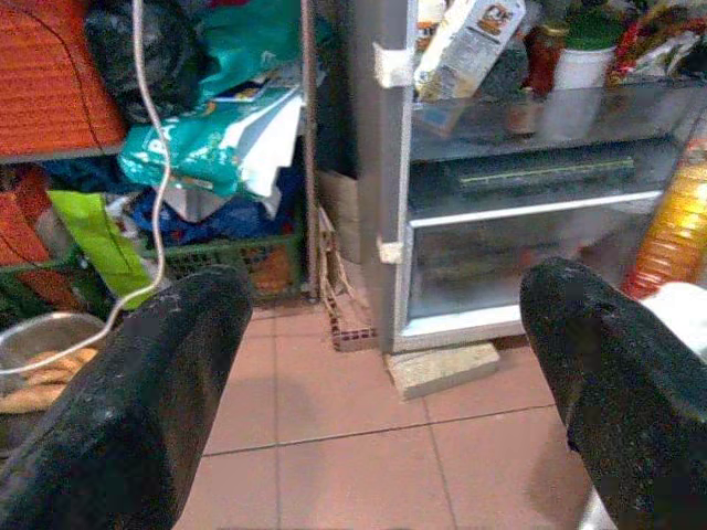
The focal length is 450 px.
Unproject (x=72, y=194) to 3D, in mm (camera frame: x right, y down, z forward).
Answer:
(-491, -119, 803)

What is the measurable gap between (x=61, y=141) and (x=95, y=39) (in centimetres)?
18.1

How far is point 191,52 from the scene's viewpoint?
2.225 feet

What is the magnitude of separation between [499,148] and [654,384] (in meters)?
0.732

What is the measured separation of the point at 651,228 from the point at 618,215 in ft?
0.264

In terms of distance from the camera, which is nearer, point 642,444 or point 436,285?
point 642,444

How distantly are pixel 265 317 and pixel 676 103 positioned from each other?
86.5 cm

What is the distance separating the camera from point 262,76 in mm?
749

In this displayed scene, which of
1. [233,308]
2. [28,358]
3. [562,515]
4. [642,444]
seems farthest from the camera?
[28,358]

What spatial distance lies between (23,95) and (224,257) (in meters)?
0.402

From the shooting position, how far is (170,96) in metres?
0.679

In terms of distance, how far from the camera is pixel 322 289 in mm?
1017

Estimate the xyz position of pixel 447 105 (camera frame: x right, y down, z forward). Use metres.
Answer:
(0.138, -0.231, 0.670)

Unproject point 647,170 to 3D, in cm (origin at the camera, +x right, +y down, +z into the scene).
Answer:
(49.5, -15.5, 76.6)

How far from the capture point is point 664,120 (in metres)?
0.740

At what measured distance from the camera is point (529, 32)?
0.644 m

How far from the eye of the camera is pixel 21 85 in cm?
62.0

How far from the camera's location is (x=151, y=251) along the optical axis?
0.889 metres

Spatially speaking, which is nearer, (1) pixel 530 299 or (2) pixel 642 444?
(2) pixel 642 444

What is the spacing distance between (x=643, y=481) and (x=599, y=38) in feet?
2.419

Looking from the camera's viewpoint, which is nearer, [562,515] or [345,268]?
[562,515]

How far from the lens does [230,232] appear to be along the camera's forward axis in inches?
34.83

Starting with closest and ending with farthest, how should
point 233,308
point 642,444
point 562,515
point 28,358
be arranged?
point 642,444 < point 233,308 < point 562,515 < point 28,358
